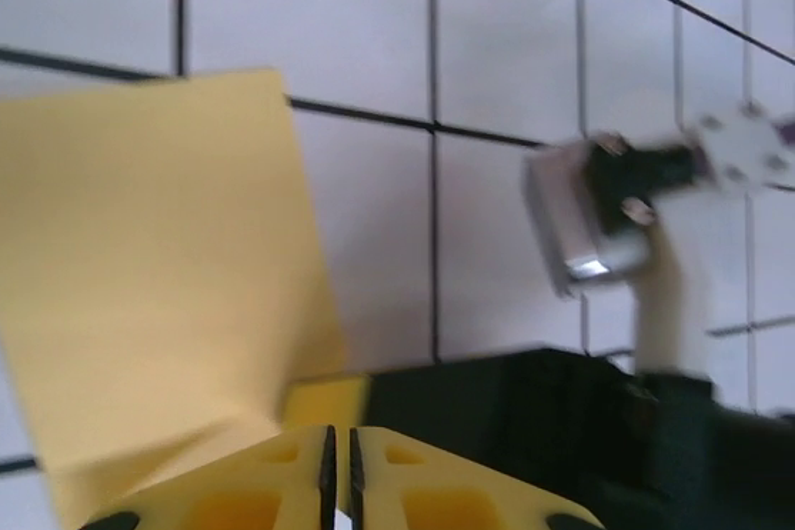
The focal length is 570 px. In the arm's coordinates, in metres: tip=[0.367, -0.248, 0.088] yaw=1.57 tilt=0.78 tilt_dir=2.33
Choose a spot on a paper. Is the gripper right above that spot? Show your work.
Paper: at (140, 270)
Going straight down, the gripper lands at: (175, 377)
Error right in the picture ≈ -0.010 m
Error up in the picture ≈ 0.031 m
Picture right, in the arm's axes = (cos(yaw), sin(yaw)) = (cos(1.57), sin(1.57)) = (0.001, 1.000)
Picture up, in the arm's axes = (-sin(yaw), cos(yaw)) = (-1.000, 0.001)
Move = error right * picture right + error up * picture up = -0.010 * (0.001, 1.000) + 0.031 * (-1.000, 0.001) = (-0.031, -0.010) m
Goal = tip + move = (0.367, -0.248) + (-0.031, -0.010) = (0.336, -0.258) m
Length of the move = sqrt((-0.031)^2 + (-0.010)^2) = 0.033 m
Lined up (within 0.02 m)? 0.033 >= 0.02, so no
